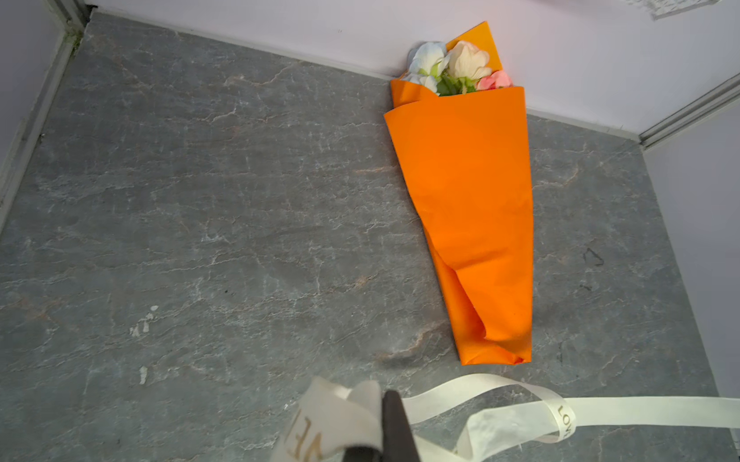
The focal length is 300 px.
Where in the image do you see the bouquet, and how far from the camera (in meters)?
[468, 199], 0.498 meters

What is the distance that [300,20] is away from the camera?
50.6cm

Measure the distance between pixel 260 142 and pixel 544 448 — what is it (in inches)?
23.37

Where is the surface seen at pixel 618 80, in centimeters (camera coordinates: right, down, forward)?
(51.1, -28.8, 61.8)

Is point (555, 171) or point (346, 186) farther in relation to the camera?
point (555, 171)

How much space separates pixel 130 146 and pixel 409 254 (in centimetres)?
41.3

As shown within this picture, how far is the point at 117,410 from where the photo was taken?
319 mm

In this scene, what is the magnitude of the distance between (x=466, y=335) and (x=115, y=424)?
424 mm

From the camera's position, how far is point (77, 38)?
1.494 ft

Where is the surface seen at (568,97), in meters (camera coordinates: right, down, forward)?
(0.430, -0.269, 0.652)

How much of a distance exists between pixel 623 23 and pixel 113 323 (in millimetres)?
863

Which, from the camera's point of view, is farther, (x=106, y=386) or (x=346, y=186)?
(x=346, y=186)

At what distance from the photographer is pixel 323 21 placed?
0.51 metres

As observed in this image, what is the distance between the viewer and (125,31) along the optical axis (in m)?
0.47

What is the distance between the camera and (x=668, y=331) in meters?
0.55

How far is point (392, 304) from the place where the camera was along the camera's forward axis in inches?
17.07

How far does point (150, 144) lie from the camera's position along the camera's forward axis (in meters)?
0.42

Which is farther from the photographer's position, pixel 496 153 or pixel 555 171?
pixel 555 171
